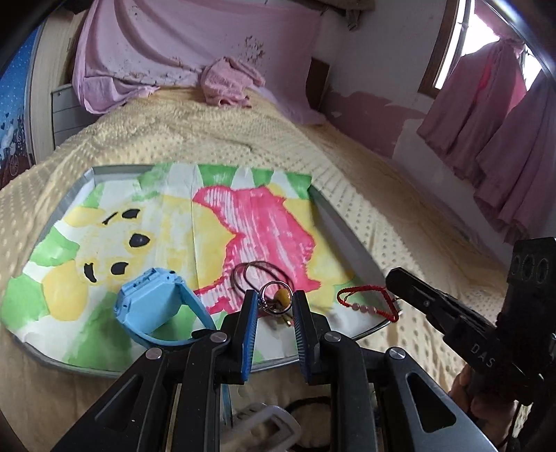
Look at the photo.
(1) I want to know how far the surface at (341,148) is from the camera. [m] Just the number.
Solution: 0.993
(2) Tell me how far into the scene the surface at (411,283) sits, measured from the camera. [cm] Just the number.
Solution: 13.0
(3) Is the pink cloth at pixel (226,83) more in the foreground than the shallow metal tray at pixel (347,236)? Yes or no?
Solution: no
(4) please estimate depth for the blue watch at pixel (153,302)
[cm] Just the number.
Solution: 11.8
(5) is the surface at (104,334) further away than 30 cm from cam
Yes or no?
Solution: no
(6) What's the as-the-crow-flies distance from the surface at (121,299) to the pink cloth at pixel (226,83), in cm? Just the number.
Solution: 109.0
